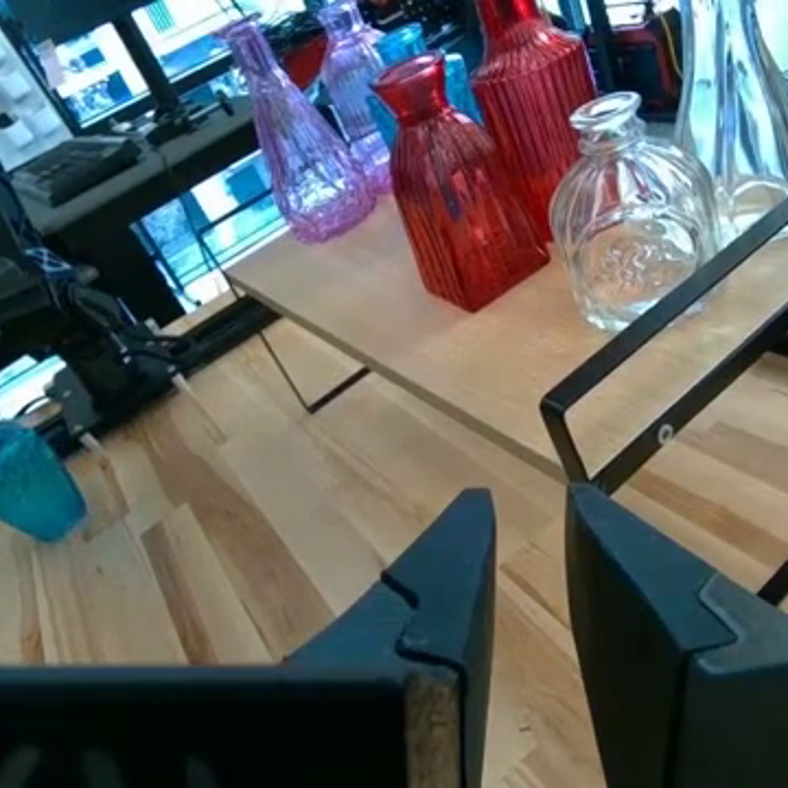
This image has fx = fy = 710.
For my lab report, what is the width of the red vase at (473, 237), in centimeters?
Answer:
5.3 centimeters
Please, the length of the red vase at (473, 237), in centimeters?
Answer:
11.3 centimeters
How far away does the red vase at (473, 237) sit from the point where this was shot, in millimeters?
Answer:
336 millimeters
